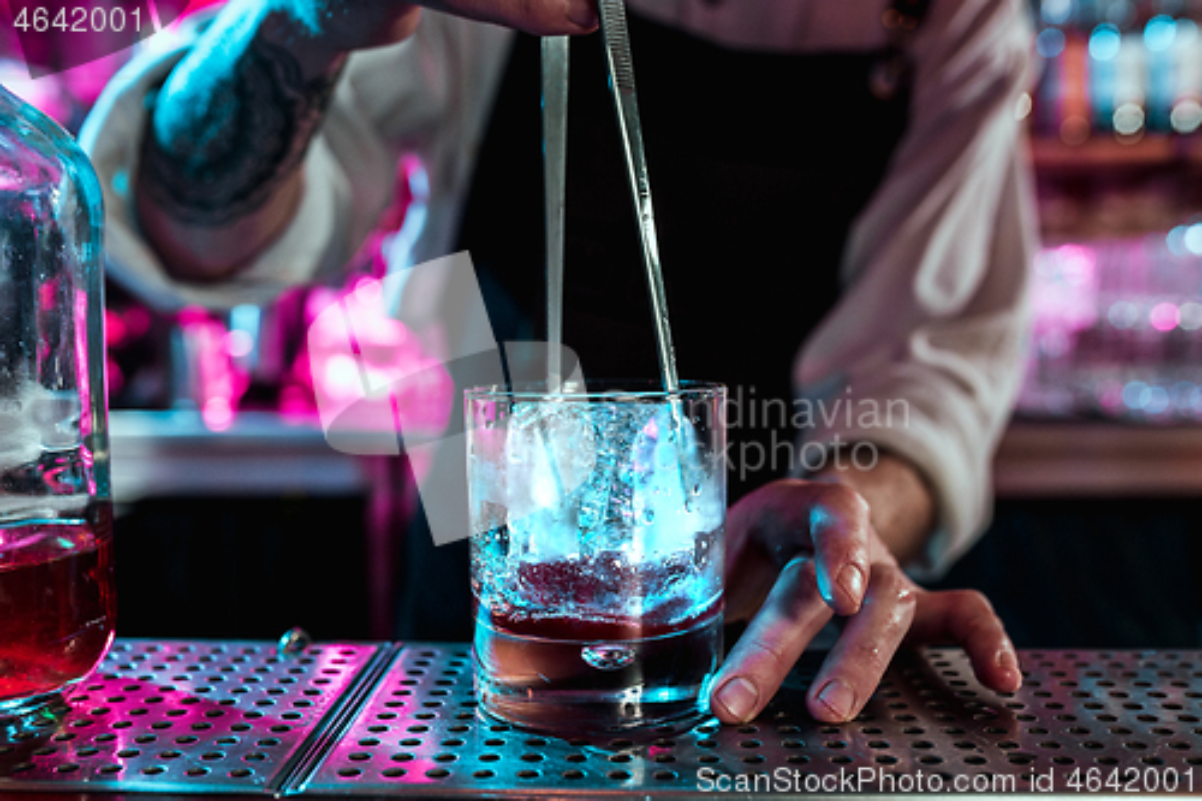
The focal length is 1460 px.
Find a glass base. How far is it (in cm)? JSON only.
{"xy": [592, 715], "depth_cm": 45.7}
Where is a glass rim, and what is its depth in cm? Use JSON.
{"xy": [599, 390], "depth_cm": 50.4}
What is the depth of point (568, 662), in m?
0.450
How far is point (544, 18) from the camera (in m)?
0.463
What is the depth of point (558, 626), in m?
0.448
